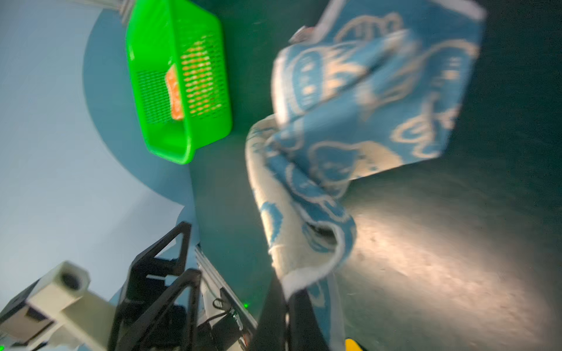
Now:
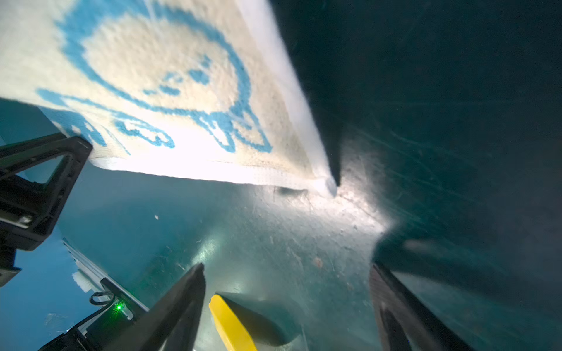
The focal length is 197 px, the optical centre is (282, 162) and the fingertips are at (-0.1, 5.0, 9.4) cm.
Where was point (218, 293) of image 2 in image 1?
[350, 338]
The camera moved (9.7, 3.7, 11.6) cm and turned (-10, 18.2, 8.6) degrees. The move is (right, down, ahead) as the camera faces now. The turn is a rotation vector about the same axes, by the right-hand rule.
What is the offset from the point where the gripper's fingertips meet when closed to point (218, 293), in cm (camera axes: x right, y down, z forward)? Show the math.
In image 1: (350, 338)
Lens distortion: small
With the camera's turn undone = (350, 338) rotated by (10, -18.2, -8.6) degrees = (300, 270)
Shift in x = 300 − 218 = 82 px
Pixels from centre = 300 − 282 = 18 px
Depth = (focal length × move right − pixels from centre × move ahead) / shift = (197 × 9.7 − 18 × 11.6) / 82 = (1910.9 − 208.8) / 82 = 1702.1 / 82 = 20.8 cm
Right of the camera ≈ -6.8 cm
Down from the camera ≈ 13.0 cm
From the fingertips = (right, down, depth) − fingertips = (-6.8, 13.0, 20.8) − (-0.1, 5.0, 9.4) = (-6.7, 8.0, 11.4) cm
Between the fingers? no
